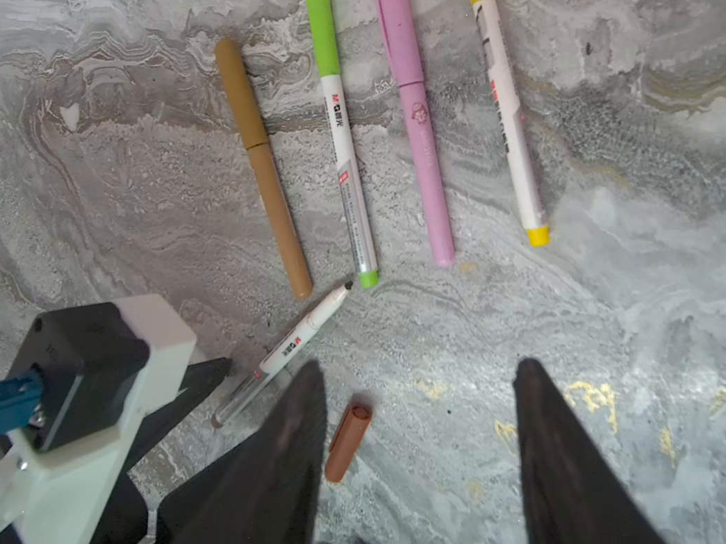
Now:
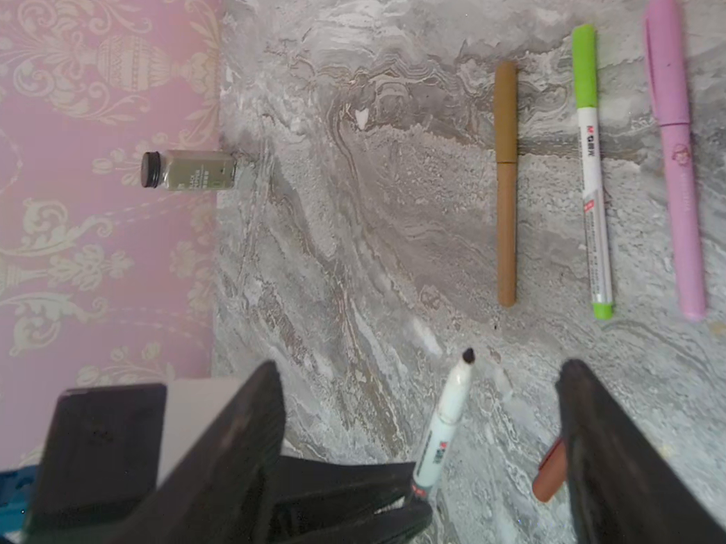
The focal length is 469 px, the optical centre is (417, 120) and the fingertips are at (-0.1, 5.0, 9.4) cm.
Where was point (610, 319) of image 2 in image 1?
[377, 284]
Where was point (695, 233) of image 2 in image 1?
[439, 185]
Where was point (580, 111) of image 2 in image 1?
[323, 80]
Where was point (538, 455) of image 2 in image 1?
[328, 437]
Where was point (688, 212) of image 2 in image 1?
[431, 167]
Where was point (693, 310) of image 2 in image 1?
[444, 257]
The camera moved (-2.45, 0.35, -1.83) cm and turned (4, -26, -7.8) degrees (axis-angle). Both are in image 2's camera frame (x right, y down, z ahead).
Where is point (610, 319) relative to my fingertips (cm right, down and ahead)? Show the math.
Match in image 1: (377, 284)
Lens distortion: small
Without the rotation = (377, 284) rotated by (-4, 26, 7.8) degrees = (572, 341)
Shift in x = 572 - 610 = -38 px
Pixels from centre = 572 - 417 = 155 px
Depth = (focal length · move right - pixels from centre · move ahead) / shift = (469 · (-2.45) - 155 · (-1.83)) / (-38) = (-1149.05 - (-283.65)) / (-38) = -865.4 / (-38) = 22.8 cm
Right of the camera ≈ 9.4 cm
Down from the camera ≈ 9.1 cm
Offset = (right, down, depth) - fingertips = (9.4, 9.1, 22.8) - (-0.1, 5.0, 9.4) = (9.5, 4.1, 13.4) cm
Is that point where the fingertips would close? no
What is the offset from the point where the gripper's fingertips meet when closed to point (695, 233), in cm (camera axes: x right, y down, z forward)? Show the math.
Match in image 1: (439, 185)
Lens distortion: small
Without the rotation = (439, 185) rotated by (-4, 26, 7.8) degrees = (661, 249)
Shift in x = 661 - 695 = -34 px
Pixels from centre = 661 - 417 = 244 px
Depth = (focal length · move right - pixels from centre · move ahead) / shift = (469 · (-2.45) - 244 · (-1.83)) / (-34) = (-1149.05 - (-446.52)) / (-34) = -702.53 / (-34) = 20.7 cm
Right of the camera ≈ 12.3 cm
Down from the camera ≈ 4.7 cm
Offset = (right, down, depth) - fingertips = (12.3, 4.7, 20.7) - (-0.1, 5.0, 9.4) = (12.4, -0.3, 11.3) cm
Is that point where the fingertips would close? no
